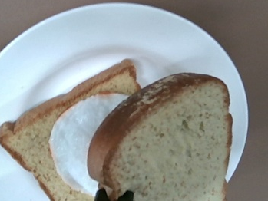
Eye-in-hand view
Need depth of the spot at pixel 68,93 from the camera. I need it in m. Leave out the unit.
0.230
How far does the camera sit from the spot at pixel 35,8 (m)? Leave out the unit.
0.219
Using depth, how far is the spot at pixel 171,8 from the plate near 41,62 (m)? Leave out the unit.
0.110
